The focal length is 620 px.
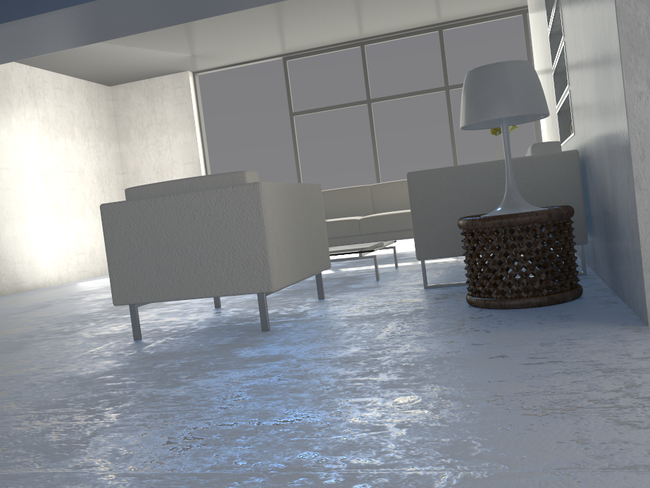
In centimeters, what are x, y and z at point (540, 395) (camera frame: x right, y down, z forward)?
(46, 32, 132)

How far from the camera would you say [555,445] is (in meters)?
1.06

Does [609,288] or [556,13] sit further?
[556,13]

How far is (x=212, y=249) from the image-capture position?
2.53 meters

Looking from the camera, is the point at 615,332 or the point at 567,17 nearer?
the point at 615,332

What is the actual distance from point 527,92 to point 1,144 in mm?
6001

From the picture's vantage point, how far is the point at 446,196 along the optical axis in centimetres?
302

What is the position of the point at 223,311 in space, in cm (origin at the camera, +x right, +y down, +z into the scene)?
(-52, 35, 324)

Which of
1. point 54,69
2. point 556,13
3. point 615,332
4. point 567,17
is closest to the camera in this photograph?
point 615,332

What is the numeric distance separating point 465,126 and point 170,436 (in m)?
1.76

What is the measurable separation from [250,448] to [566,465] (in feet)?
1.93

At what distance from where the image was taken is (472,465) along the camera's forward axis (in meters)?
1.02

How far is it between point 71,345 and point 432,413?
6.51ft

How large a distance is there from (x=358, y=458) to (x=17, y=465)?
0.72 meters

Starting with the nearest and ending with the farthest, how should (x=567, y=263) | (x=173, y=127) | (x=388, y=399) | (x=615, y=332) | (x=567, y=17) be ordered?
(x=388, y=399), (x=615, y=332), (x=567, y=263), (x=567, y=17), (x=173, y=127)

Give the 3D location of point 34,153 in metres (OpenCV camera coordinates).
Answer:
(-3.25, -1.01, 7.07)

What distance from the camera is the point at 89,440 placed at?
141 centimetres

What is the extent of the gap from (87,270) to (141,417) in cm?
665

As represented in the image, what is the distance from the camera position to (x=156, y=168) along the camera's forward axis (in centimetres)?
842

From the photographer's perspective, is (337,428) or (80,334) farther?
(80,334)

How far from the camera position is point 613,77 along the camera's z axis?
1.92 metres

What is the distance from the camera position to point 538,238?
2.28 meters

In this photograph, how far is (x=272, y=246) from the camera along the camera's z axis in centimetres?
249
